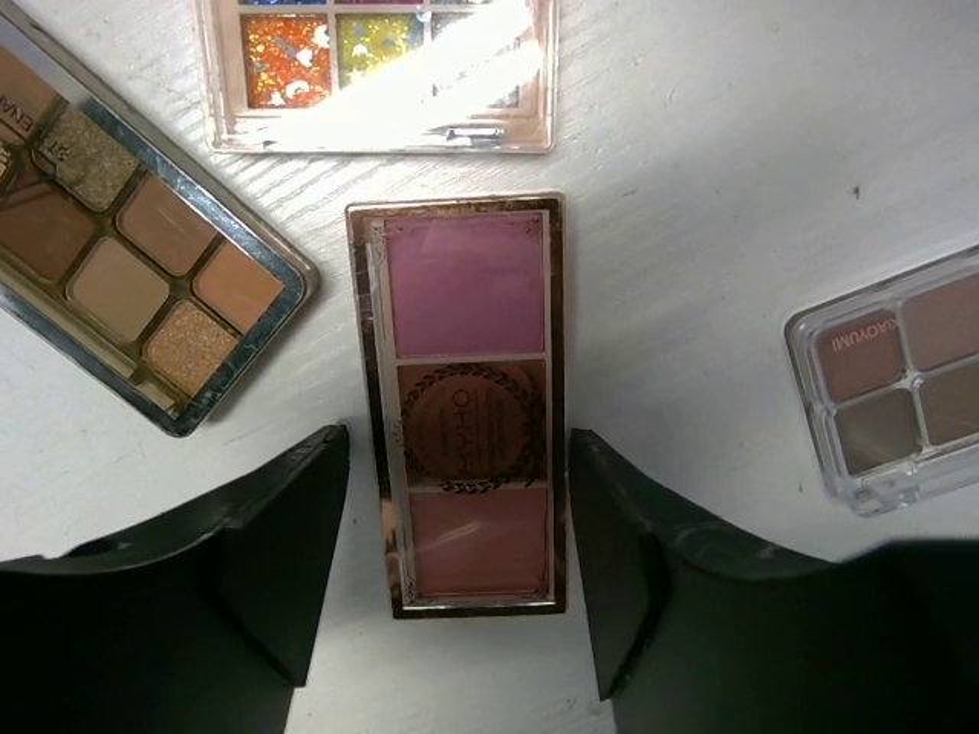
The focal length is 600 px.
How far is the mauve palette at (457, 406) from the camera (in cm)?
14.4
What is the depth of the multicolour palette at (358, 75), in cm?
12.6
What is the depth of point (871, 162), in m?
0.131
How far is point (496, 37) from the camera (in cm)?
12.1
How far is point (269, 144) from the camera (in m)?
0.127
